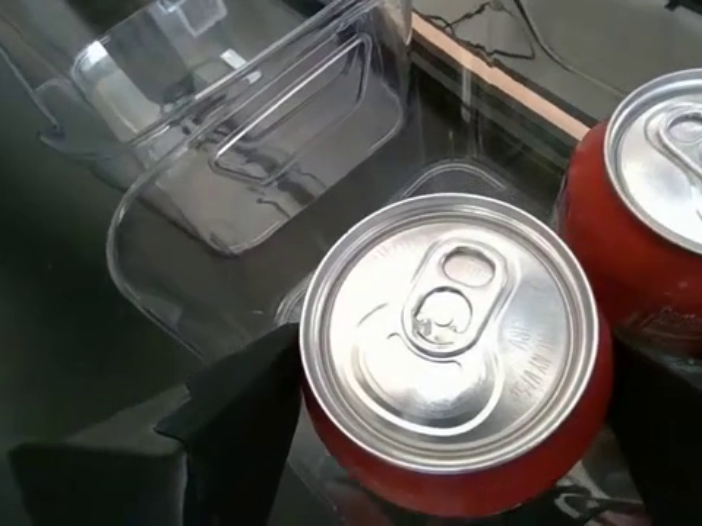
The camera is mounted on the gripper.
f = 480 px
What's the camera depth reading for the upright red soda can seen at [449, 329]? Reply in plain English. It's roughly 8.2 centimeters from the lens.
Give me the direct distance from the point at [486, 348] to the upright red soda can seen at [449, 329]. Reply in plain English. About 0.7 centimeters apart.
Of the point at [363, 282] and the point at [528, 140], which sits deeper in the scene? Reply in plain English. My answer is the point at [528, 140].
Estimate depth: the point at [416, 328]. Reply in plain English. I'd estimate 8.3 centimeters.
